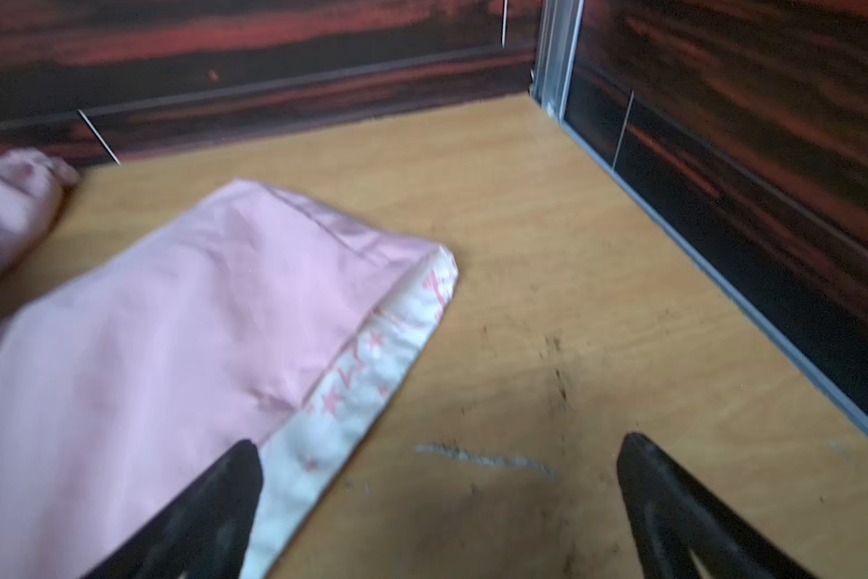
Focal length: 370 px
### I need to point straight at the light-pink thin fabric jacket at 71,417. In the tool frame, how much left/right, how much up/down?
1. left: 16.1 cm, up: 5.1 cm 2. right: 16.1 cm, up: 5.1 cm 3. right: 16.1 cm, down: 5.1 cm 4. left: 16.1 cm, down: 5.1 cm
4

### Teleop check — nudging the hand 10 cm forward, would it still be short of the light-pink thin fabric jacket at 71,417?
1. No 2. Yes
1

